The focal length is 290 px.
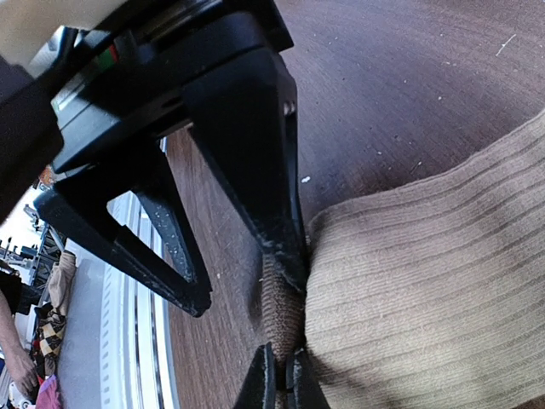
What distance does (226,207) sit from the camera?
16.8cm

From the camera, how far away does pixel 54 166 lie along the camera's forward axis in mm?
65

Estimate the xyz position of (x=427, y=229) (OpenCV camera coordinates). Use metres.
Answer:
(0.048, 0.009, 0.084)

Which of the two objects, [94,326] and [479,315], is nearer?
[479,315]

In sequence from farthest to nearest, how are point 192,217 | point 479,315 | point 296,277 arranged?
point 192,217 → point 296,277 → point 479,315

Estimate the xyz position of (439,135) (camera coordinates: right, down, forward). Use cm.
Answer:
(6.0, -2.5, 9.3)

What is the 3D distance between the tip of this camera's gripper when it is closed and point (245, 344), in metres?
0.029

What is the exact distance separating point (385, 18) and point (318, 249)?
14.2 centimetres

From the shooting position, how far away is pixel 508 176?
7.0cm

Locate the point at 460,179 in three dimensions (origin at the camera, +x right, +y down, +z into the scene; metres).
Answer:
(0.060, -0.008, 0.081)

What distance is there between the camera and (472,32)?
0.095 m

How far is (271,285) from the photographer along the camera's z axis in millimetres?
98

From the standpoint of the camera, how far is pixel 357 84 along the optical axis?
134mm

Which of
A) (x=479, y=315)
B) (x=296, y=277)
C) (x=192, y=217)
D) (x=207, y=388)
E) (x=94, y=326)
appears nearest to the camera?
(x=479, y=315)

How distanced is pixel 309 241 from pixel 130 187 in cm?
7.0

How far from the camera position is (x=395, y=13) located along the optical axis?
13.6cm

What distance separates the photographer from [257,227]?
0.075 meters

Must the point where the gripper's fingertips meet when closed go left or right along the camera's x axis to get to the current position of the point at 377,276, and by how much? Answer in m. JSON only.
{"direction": "right", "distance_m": 0.031}

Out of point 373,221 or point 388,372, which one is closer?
point 388,372

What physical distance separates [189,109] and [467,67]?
111mm

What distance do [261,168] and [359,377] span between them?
0.229ft

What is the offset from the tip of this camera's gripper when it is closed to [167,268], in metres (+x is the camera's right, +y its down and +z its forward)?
(-0.042, -0.030, 0.006)

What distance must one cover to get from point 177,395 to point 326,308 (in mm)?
111

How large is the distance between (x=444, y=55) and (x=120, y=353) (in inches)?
11.35

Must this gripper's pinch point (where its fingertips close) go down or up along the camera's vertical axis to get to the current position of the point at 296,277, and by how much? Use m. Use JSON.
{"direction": "up", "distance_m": 0.030}

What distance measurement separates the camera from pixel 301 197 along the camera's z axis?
0.130 meters

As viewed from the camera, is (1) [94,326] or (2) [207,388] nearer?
(2) [207,388]
